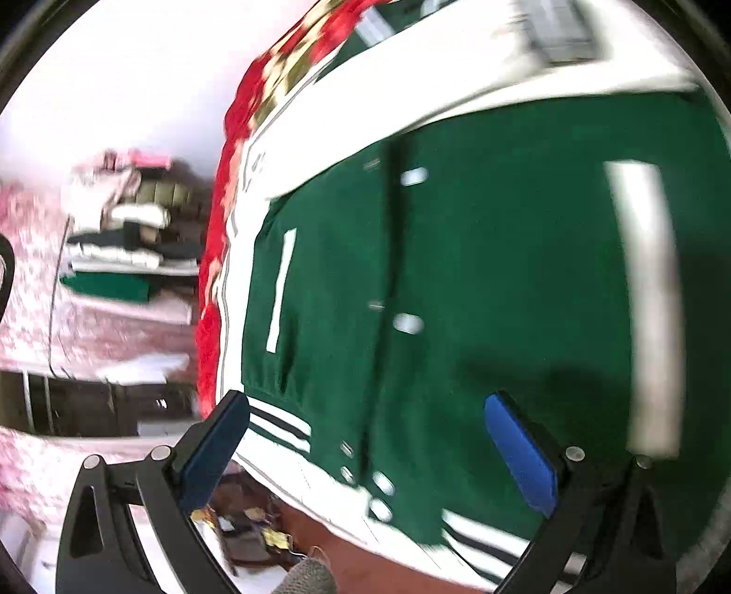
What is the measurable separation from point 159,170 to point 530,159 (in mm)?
2048

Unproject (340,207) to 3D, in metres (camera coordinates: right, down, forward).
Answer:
(-0.023, -0.082, 0.256)

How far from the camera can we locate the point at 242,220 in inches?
19.59

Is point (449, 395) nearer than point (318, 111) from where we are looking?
Yes

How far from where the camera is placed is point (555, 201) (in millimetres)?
122

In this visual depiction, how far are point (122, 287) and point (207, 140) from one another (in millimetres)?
1025

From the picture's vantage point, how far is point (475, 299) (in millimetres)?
153

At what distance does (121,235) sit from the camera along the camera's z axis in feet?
3.71

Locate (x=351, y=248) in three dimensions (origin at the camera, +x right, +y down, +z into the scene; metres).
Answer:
(-0.012, -0.041, 0.239)

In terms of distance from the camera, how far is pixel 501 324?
0.14 metres

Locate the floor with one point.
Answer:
[355,560]

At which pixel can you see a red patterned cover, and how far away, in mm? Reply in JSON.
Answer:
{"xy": [219, 251], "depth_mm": 624}

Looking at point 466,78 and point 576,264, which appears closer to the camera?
point 576,264

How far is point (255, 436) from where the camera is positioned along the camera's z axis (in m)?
0.37

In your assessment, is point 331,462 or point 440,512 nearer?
point 440,512

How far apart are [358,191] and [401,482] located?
23.2 centimetres

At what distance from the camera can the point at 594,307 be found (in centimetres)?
10.3

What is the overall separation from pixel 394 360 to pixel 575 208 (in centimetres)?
14.7

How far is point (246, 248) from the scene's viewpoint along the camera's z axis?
0.45m
